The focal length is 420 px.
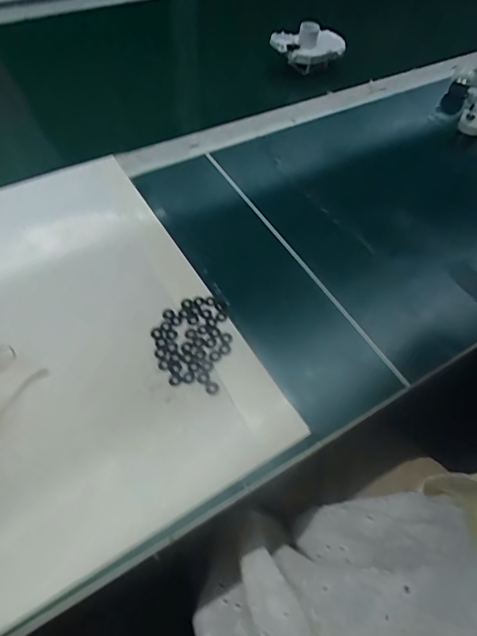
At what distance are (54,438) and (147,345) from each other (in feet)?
0.321

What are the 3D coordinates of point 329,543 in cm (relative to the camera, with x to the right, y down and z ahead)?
(8.0, 19.8, 36.7)

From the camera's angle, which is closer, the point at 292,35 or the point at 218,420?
the point at 218,420

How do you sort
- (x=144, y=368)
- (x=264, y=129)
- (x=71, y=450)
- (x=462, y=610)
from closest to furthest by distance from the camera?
(x=462, y=610), (x=71, y=450), (x=144, y=368), (x=264, y=129)

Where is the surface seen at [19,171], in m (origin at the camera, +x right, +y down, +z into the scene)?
(-0.242, -0.162, 0.461)

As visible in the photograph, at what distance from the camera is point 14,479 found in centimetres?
28.9

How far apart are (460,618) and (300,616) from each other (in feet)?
0.439

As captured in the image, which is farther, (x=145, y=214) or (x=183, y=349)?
(x=145, y=214)

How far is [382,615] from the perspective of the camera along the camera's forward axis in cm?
24.1

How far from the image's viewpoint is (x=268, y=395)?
332 millimetres

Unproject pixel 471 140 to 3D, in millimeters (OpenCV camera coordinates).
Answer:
(290, -221, 520)

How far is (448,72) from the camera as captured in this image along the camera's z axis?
630 millimetres

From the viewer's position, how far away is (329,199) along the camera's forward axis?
46.9 centimetres

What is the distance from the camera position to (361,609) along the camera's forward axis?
0.253 m

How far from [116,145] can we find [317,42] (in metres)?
0.693

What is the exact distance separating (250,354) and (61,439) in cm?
15.7

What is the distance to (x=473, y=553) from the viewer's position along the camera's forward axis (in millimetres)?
229

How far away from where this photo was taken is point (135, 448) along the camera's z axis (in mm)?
305

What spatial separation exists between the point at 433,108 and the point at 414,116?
36 mm

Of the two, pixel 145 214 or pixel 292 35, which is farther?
pixel 292 35

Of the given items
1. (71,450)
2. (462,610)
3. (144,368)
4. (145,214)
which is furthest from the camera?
(145,214)

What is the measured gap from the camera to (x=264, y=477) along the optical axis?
0.300 m

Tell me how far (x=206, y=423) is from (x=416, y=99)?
0.536m
